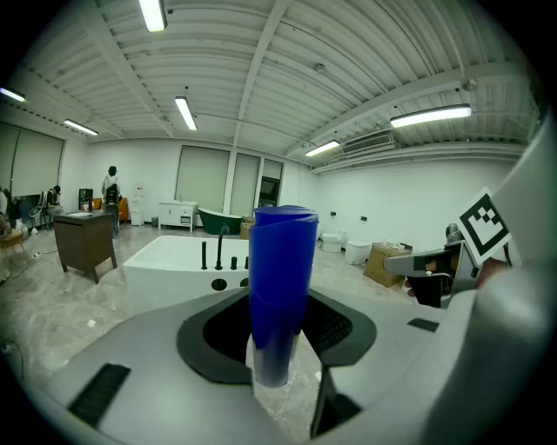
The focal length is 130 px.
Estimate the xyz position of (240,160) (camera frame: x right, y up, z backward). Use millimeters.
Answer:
(-1099, 2071, -3857)

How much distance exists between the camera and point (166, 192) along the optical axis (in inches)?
125.79

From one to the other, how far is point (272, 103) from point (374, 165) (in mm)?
2656

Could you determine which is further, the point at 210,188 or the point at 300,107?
the point at 210,188

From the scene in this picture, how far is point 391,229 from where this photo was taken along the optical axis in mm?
2354

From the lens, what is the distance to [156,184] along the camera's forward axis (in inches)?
119.02

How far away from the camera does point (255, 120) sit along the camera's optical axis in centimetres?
240.7

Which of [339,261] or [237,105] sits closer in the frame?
[237,105]

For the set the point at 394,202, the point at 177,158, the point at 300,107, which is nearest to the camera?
the point at 300,107

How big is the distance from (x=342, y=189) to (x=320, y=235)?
1675 millimetres

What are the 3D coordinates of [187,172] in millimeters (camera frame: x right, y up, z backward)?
(-2638, 1595, -3378)

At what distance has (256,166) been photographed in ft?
13.359

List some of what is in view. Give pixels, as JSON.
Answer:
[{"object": "blue bottle", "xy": [280, 278]}]

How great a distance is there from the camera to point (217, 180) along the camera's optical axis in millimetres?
3734

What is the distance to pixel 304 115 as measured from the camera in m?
2.048

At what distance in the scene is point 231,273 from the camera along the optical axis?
82.5cm

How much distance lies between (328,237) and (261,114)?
10.611 feet

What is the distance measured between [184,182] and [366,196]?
202.34 inches
